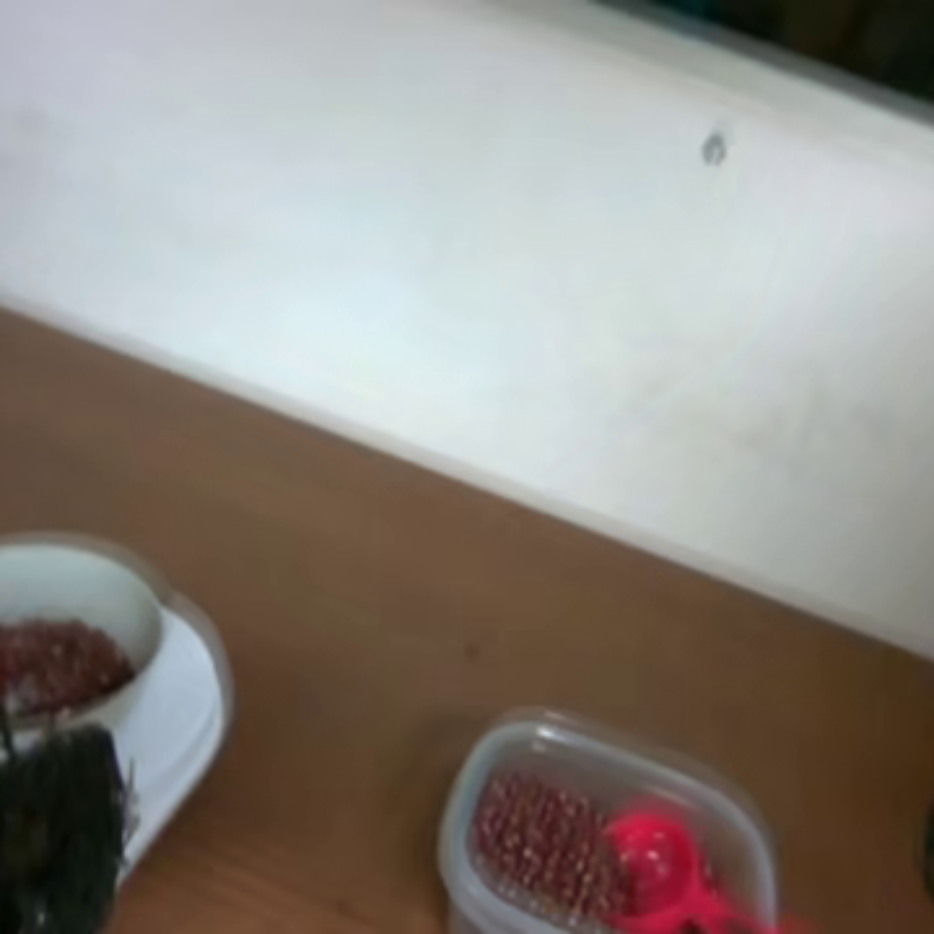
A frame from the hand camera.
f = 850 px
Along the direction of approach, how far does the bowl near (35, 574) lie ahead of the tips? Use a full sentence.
The approach depth from the fingertips to the bowl near (35, 574) is about 29.6 cm.
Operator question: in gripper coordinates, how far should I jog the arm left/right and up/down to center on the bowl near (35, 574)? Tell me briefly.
Go 26.2 cm left and 16.0 cm down.
